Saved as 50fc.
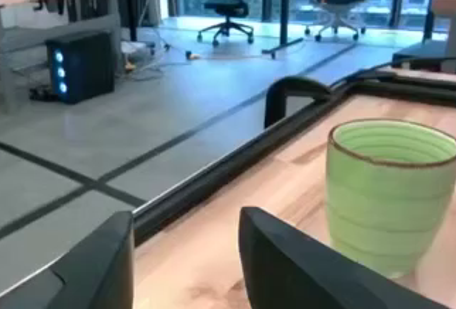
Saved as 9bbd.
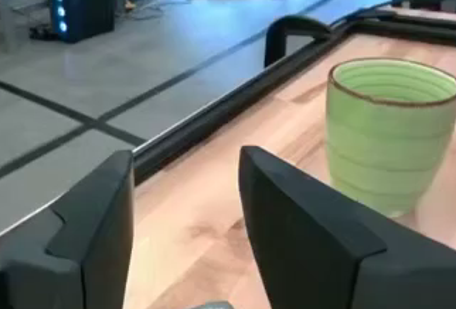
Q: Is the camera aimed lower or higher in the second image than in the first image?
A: lower
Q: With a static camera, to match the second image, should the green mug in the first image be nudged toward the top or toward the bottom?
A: toward the top
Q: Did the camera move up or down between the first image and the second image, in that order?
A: down
